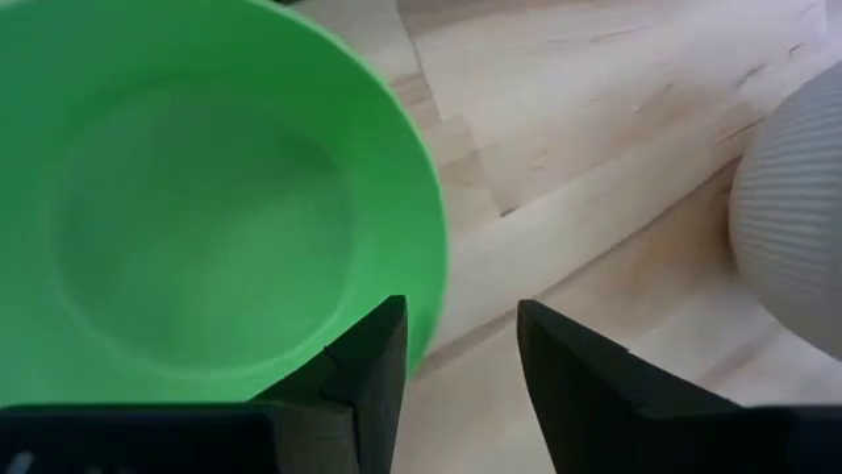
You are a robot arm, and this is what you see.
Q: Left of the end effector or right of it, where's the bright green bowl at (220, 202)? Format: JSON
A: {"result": "left"}
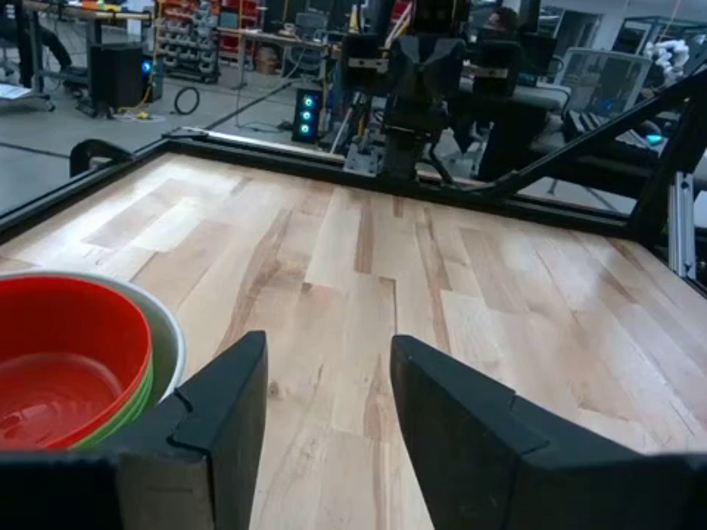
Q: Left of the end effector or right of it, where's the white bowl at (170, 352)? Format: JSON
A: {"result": "left"}
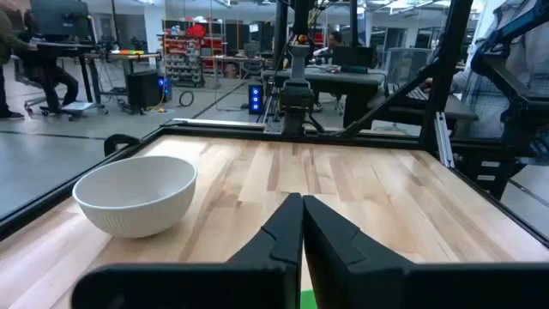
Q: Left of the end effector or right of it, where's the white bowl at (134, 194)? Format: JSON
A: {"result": "left"}
